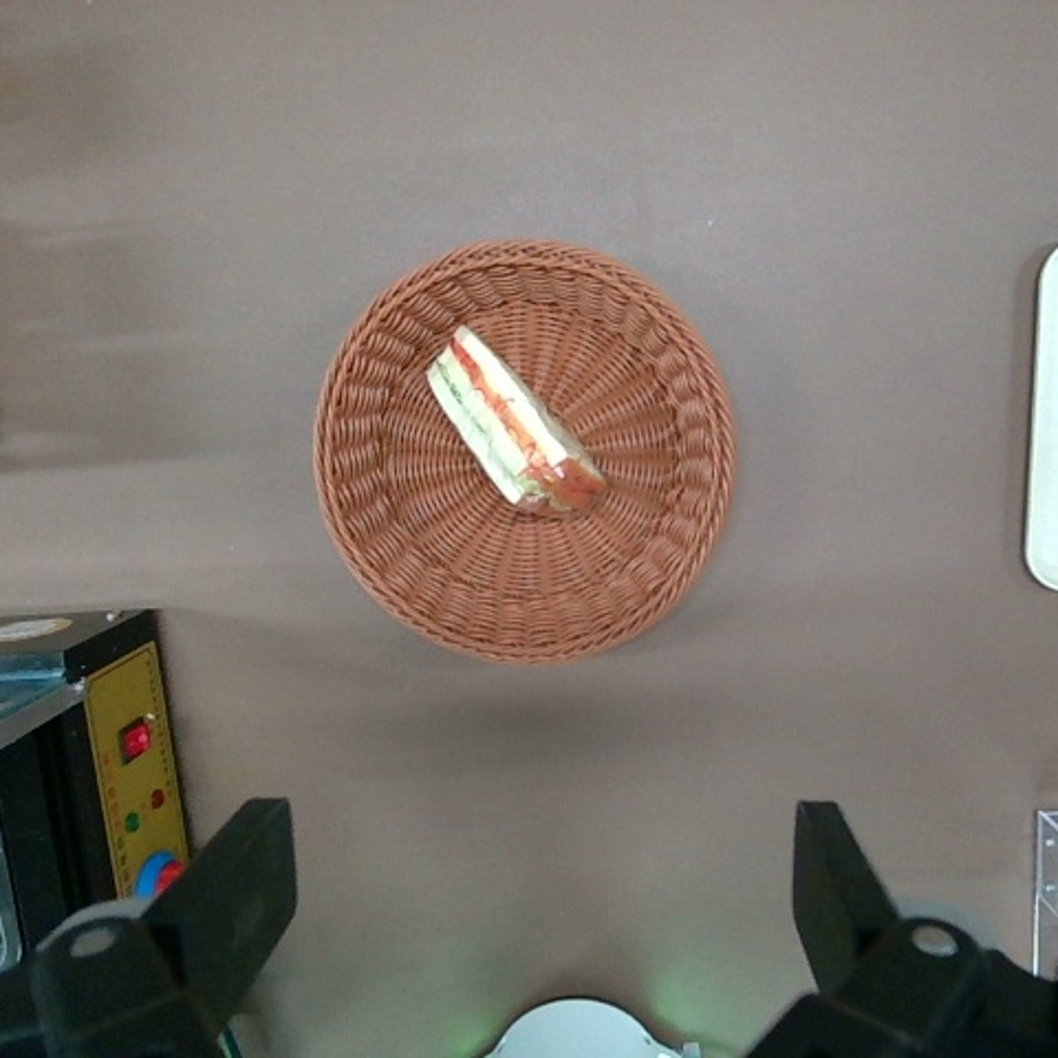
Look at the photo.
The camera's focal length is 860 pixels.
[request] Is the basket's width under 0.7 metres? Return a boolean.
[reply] True
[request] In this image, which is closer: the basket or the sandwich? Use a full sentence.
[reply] Of the basket and the sandwich, the lower depth value goes to the sandwich.
